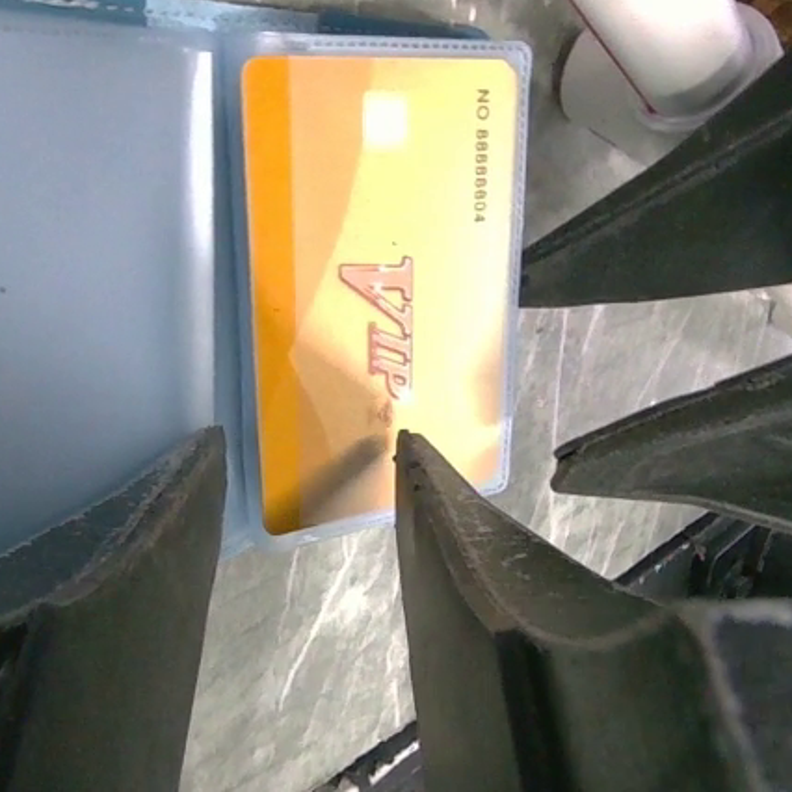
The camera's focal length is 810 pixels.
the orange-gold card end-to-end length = 8.7 cm
